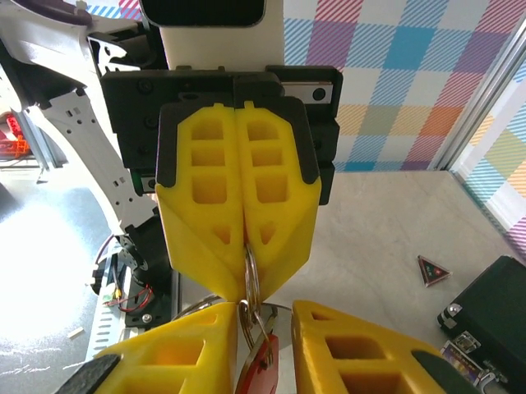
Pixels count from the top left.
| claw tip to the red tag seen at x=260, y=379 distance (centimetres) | 2 |
